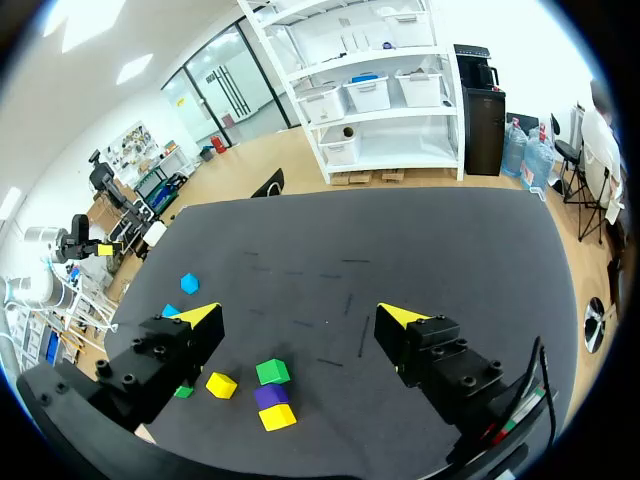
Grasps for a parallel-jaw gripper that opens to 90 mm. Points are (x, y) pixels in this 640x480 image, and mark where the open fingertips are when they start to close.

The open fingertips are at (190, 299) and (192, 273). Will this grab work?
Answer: Yes

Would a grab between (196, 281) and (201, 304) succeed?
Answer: No

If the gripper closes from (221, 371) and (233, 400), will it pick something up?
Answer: Yes

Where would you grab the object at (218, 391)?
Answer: [[217, 405], [235, 368]]

